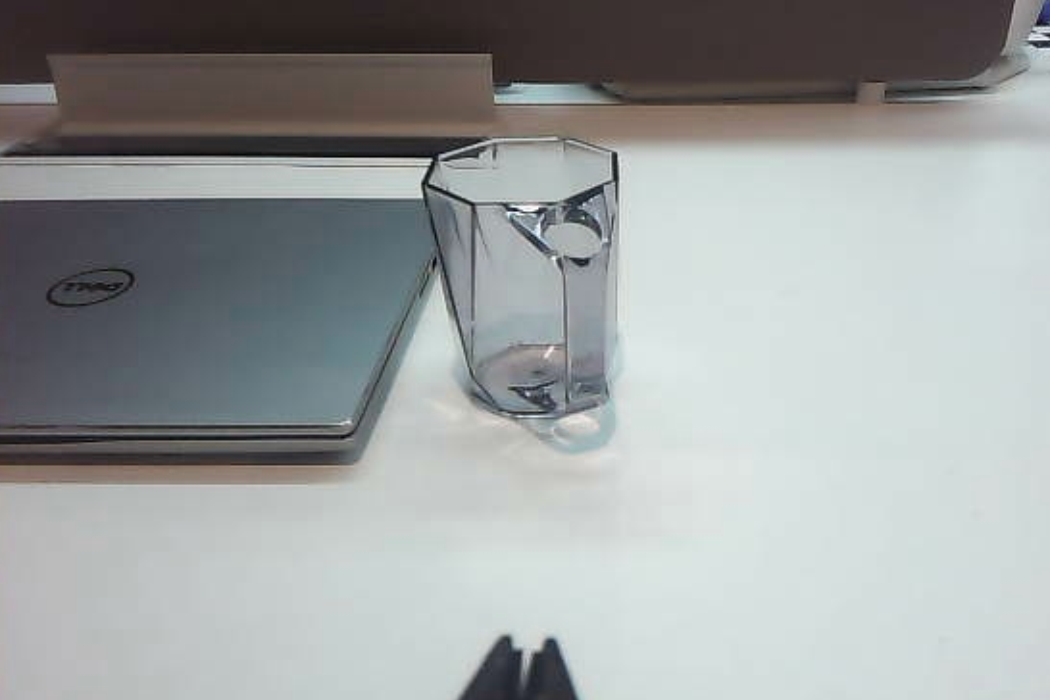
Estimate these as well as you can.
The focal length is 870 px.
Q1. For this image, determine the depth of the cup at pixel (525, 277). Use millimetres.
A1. Around 329 millimetres.

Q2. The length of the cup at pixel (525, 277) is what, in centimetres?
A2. Around 12.2 centimetres.

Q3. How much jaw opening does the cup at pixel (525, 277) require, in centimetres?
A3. Around 7.0 centimetres.

